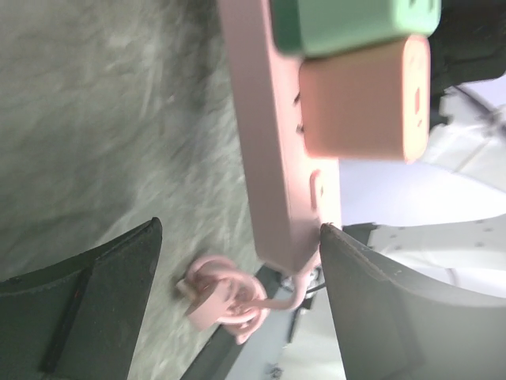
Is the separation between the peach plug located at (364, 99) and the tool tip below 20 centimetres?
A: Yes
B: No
A
